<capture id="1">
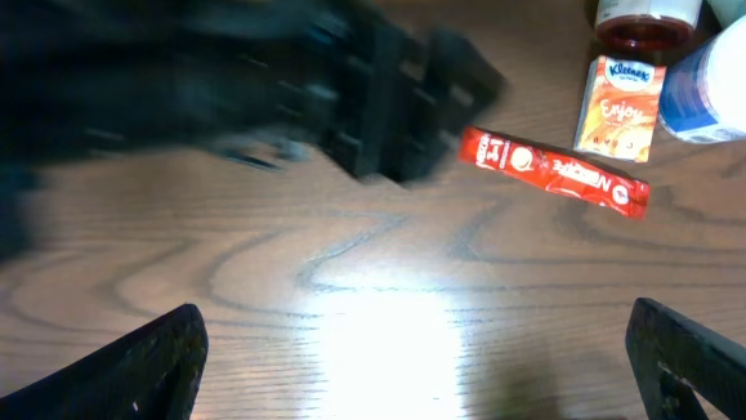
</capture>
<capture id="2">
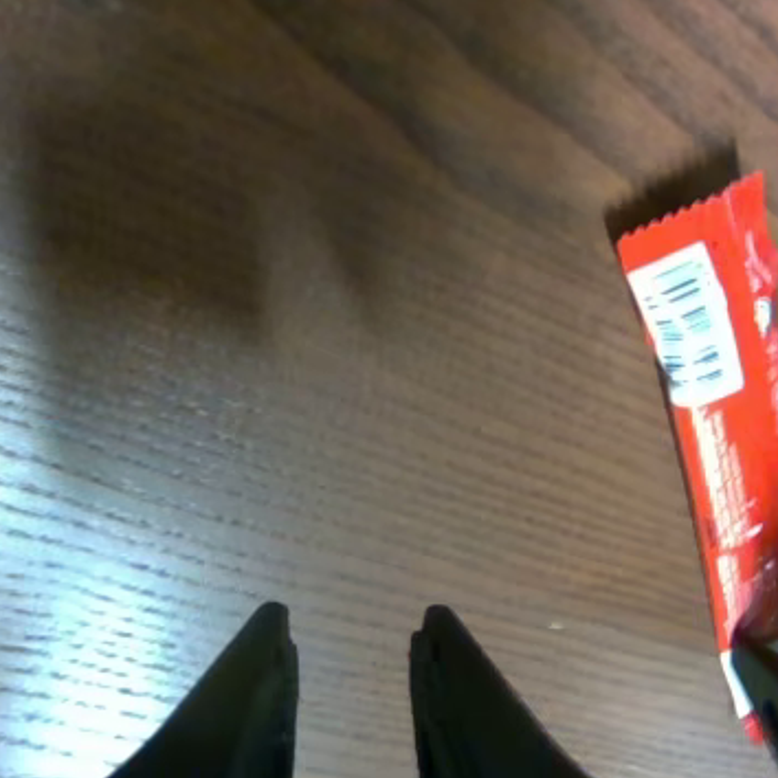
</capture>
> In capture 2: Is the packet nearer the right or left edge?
Right
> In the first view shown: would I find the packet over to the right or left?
Right
